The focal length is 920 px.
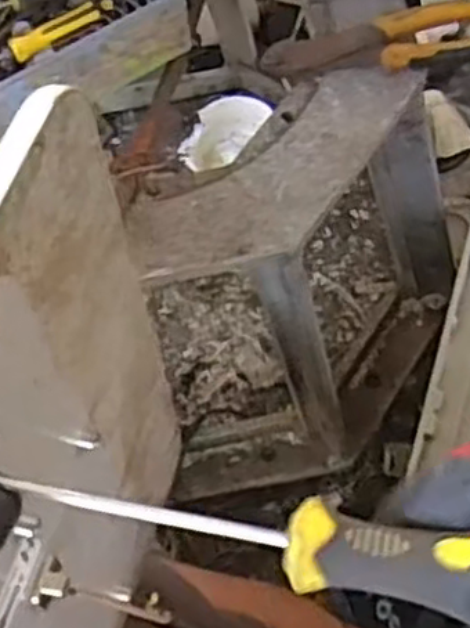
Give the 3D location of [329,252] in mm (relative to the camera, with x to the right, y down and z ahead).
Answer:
(100, -65, 967)

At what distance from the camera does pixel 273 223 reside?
23.01 inches

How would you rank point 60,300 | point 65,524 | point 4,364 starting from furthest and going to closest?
1. point 65,524
2. point 60,300
3. point 4,364

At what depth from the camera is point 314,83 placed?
0.614 m

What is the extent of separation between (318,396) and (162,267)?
0.754ft

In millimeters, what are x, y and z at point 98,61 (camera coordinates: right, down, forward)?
(-90, -166, 601)

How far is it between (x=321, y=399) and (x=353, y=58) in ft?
0.918

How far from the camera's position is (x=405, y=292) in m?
0.890

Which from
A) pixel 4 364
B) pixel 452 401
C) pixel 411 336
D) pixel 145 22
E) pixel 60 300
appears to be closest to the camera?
pixel 4 364

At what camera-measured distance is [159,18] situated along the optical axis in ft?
1.998

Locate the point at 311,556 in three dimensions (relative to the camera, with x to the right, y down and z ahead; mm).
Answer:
(17, 52, 205)

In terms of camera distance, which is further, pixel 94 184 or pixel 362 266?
pixel 362 266

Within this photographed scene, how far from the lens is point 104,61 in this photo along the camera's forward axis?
1.979ft

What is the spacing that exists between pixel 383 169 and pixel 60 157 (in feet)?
1.549

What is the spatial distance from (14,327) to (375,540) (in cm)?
13.1

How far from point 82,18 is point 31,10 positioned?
45 mm

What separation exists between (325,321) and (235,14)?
1.060ft

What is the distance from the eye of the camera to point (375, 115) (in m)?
0.607

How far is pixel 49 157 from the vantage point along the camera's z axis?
27.8cm

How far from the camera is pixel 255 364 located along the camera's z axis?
92.8cm

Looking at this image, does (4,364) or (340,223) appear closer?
(4,364)

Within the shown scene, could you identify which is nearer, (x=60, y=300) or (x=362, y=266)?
(x=60, y=300)

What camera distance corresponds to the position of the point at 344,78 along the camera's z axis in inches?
24.35
